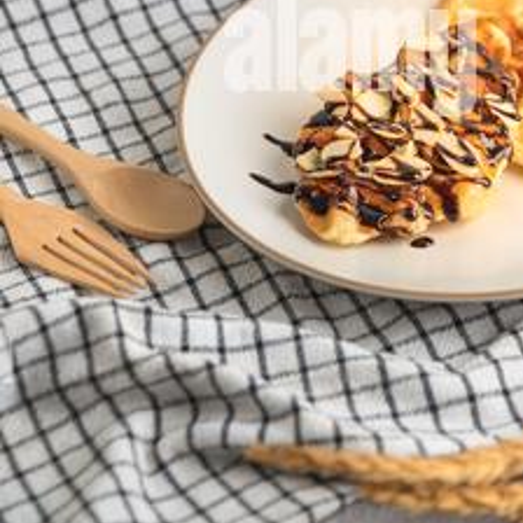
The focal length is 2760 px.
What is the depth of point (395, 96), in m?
1.113
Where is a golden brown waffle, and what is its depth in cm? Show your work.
Position in the image: (407, 143)
Edge pixels: (304, 220), (505, 71)
Span in the image = sqrt((505 - 304)^2 + (220 - 71)^2) = 250 px
Actual span: about 10.0 cm
Distance = focal length * actual span / span in the image = 2760 * 10.0 / 250 = 110.4 cm
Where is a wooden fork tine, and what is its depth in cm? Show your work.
Position in the image: (78, 274)
Edge pixels: (38, 255), (129, 295)
Span in the image = sqrt((129 - 38)^2 + (295 - 255)^2) = 99 px
Actual span: about 4.0 cm
Distance = focal length * actual span / span in the image = 2760 * 4.0 / 99 = 111.5 cm
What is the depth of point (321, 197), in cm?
109.8
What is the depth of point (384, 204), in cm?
109.2
